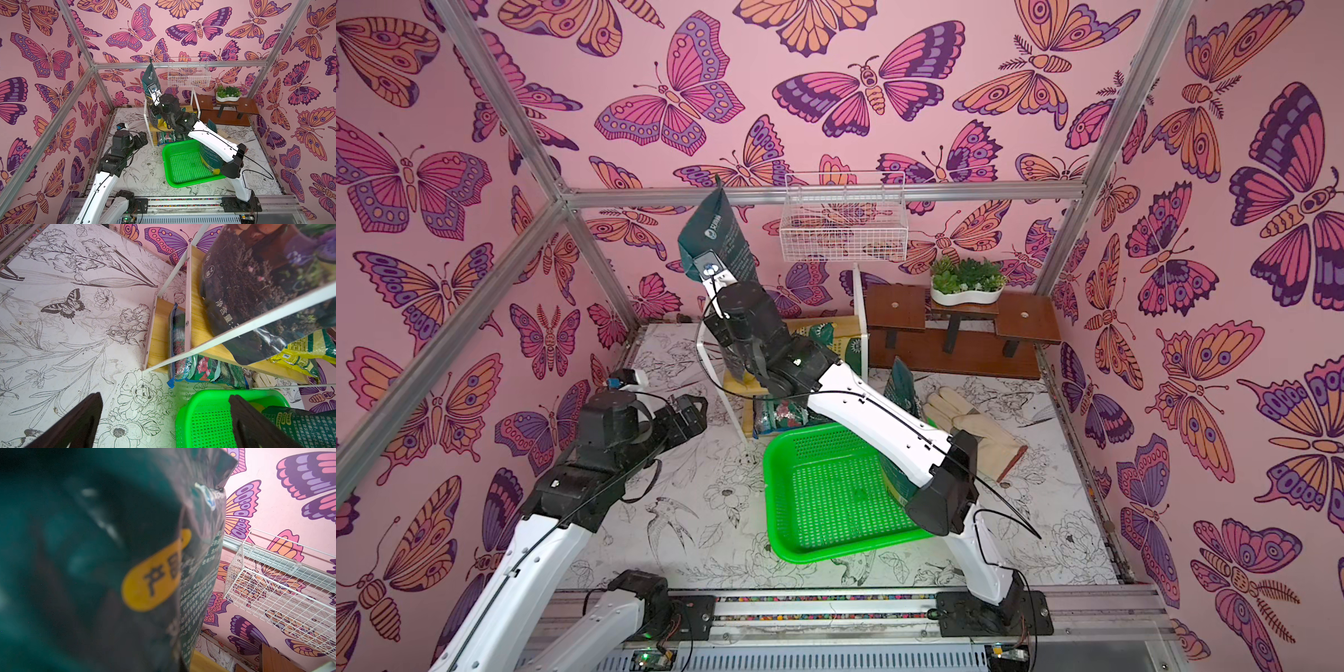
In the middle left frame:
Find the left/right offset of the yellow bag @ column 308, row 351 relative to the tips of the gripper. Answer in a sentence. Taken left-right from the claw, the yellow bag @ column 308, row 351 is located 21.3 centimetres right.
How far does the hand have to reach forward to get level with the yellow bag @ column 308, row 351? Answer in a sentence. The approach-axis offset between the TCP and the yellow bag @ column 308, row 351 is 10.1 centimetres.
